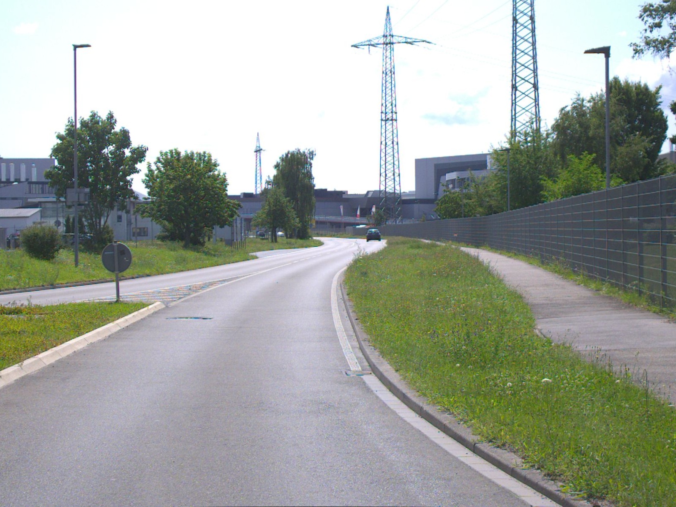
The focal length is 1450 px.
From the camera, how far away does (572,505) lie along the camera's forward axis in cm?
778

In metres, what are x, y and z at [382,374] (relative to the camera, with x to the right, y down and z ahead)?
(0.48, 1.31, 15.78)

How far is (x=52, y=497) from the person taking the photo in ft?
27.8

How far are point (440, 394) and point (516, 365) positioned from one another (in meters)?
1.51

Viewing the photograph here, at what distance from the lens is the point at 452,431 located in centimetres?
1086

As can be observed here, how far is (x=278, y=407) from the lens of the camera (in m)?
12.8

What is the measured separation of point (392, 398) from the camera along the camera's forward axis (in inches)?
532

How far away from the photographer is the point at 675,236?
2240 cm

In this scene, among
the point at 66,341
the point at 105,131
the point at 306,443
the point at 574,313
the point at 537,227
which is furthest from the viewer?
the point at 105,131

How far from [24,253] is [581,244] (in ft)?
58.4

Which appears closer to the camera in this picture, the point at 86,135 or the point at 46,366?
the point at 46,366

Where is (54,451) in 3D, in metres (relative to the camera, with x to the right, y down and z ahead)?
(-1.99, 1.38, 10.15)

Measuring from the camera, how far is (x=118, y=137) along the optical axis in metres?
66.0

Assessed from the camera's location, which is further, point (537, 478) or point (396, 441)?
point (396, 441)

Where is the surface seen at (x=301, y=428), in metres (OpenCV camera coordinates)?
(-0.29, 1.36, 11.39)

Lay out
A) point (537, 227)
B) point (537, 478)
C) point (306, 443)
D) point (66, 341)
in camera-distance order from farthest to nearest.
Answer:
point (537, 227) → point (66, 341) → point (306, 443) → point (537, 478)

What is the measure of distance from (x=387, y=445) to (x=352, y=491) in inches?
69.5

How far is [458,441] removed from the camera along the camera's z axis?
34.6ft

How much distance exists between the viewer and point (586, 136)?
79682 millimetres

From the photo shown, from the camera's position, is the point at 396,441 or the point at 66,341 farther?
the point at 66,341

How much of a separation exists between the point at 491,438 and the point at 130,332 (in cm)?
1227

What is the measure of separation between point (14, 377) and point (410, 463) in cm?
589

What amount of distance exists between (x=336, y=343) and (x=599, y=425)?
9.67m
